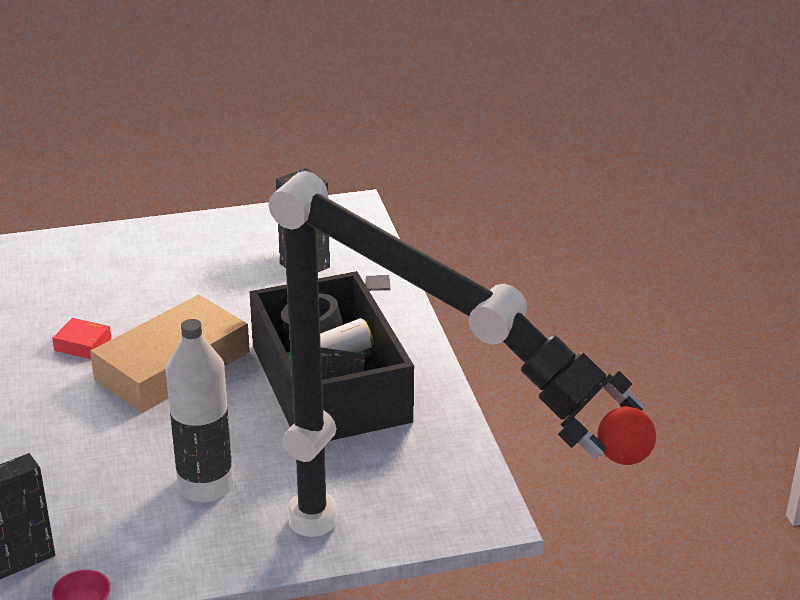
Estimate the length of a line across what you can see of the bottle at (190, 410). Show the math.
True size ≈ 8.7 cm
Opposite edges: (170, 412), (227, 408)
Apparent size = √((227 - 170)² + (412 - 408)²) = 57 px
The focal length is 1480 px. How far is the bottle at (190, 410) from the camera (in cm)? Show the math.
Depth = focal length × true size / apparent size = 1480 × 8.7 / 57 = 225.9 cm
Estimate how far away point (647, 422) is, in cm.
187.5
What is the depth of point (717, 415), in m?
3.774
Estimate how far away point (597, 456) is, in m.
1.871
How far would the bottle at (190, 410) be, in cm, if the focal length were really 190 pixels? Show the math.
Depth = focal length × true size / apparent size = 190 × 8.7 / 57 = 29.0 cm
